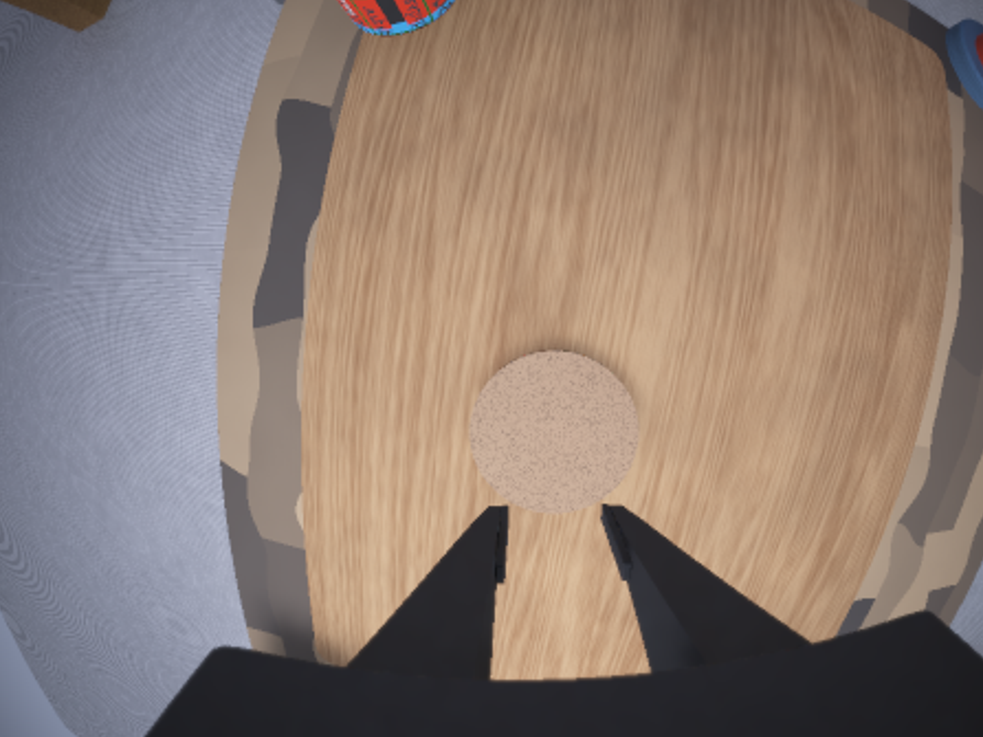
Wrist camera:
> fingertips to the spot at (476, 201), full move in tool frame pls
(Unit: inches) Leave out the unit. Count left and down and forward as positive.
(1.5, -5.0, 4.4)
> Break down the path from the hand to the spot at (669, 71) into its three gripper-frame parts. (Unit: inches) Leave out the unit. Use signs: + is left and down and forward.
(-2.9, -8.4, 4.1)
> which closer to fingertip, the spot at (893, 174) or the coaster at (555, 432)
coaster
